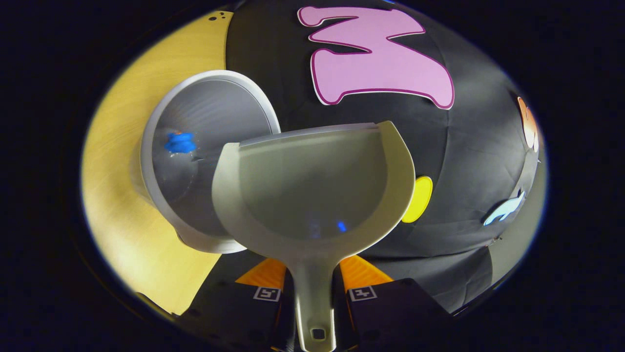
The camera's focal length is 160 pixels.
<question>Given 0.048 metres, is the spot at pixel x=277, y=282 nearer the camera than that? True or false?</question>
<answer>false</answer>
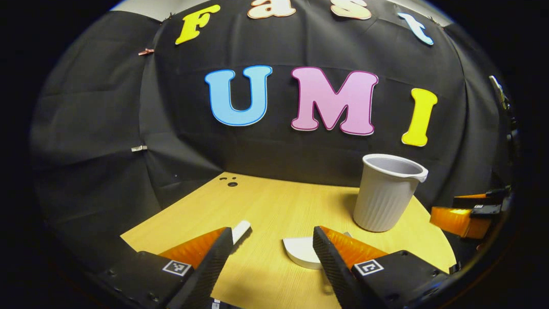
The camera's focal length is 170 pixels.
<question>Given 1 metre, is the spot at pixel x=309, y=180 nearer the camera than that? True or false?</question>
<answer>true</answer>
